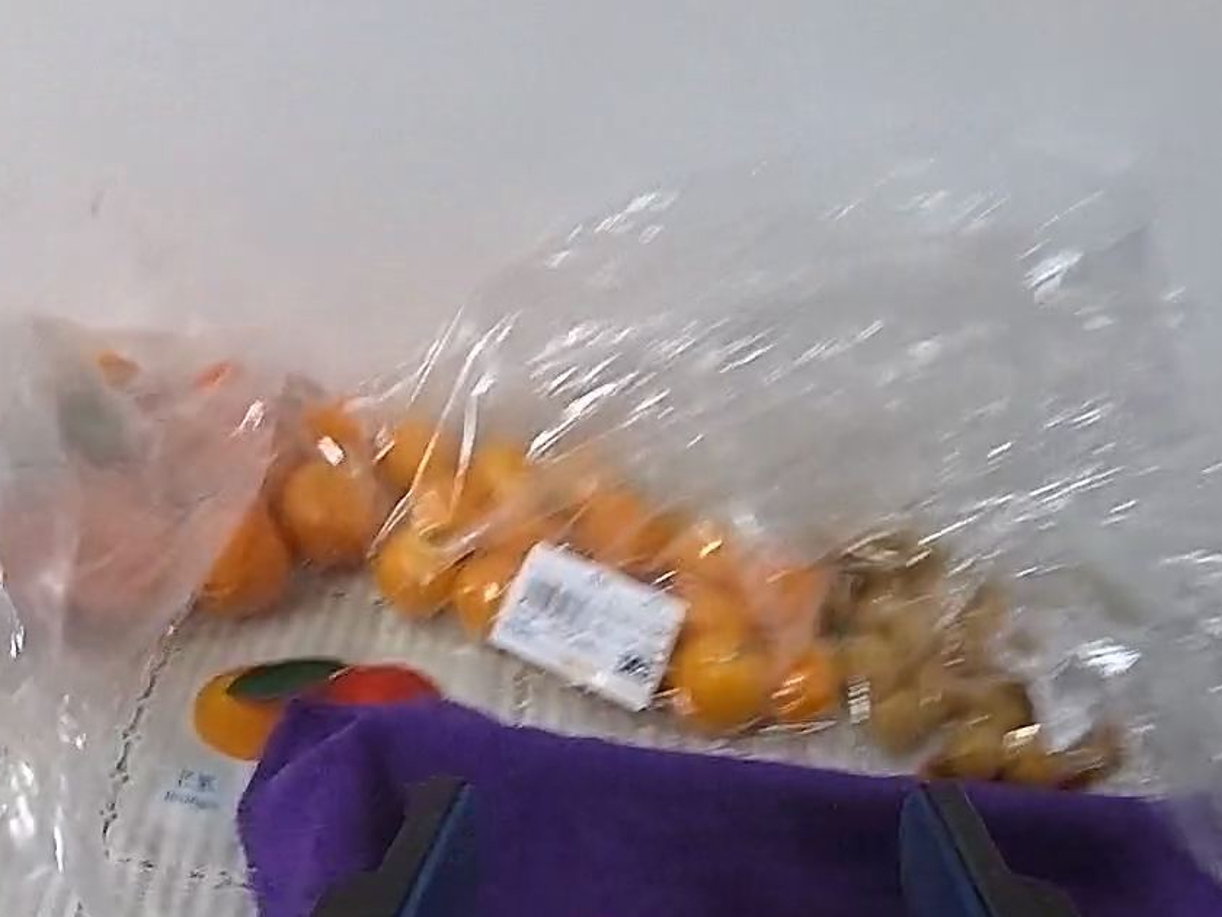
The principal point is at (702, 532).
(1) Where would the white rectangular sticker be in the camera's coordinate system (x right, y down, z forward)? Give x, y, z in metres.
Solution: (-0.035, 0.021, 0.293)
